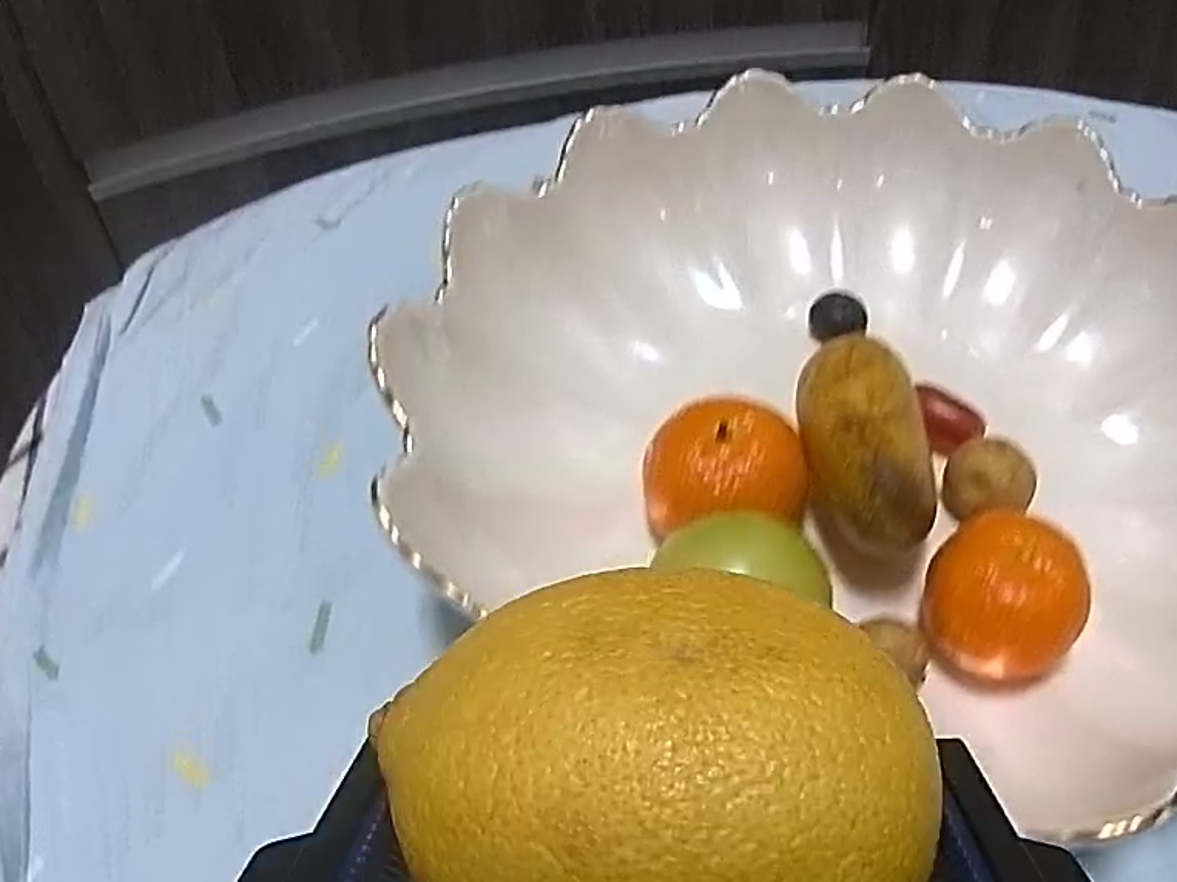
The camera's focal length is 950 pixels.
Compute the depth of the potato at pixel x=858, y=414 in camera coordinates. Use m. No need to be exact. 0.25 m
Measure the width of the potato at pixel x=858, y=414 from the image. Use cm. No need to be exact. 3 cm
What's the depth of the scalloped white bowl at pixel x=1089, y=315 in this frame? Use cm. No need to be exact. 31 cm
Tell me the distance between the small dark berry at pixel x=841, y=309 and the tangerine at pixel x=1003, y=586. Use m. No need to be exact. 0.13 m
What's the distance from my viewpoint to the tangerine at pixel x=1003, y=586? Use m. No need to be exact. 0.23 m
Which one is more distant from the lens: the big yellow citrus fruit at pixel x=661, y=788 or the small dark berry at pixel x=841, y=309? The small dark berry
